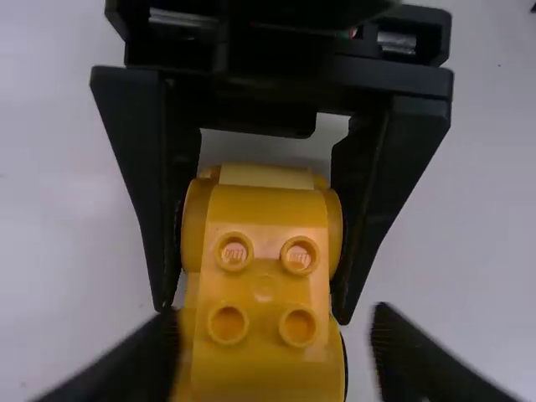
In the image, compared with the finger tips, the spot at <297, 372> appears lower.
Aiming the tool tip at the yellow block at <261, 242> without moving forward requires 0.4 centimetres to the left and 2.7 centimetres up.
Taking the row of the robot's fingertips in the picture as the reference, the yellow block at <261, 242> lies above it.
